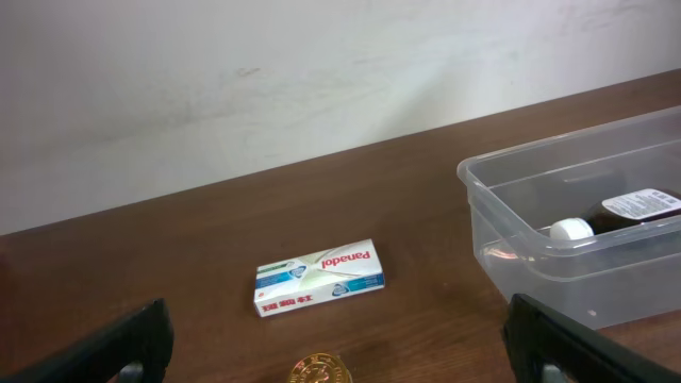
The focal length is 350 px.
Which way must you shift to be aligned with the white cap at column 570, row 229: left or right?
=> right
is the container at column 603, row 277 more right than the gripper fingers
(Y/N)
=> Y
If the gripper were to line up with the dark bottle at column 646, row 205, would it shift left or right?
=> right
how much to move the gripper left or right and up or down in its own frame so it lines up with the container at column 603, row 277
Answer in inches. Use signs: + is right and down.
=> 6.6, 2.9
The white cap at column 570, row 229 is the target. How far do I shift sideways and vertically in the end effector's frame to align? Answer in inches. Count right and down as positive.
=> 7.5, 3.2
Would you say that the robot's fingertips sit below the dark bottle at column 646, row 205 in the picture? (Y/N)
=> Y
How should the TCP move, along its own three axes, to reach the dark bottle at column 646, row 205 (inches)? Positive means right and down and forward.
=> 10.6, 2.8, 7.7
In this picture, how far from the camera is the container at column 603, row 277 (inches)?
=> 8.6
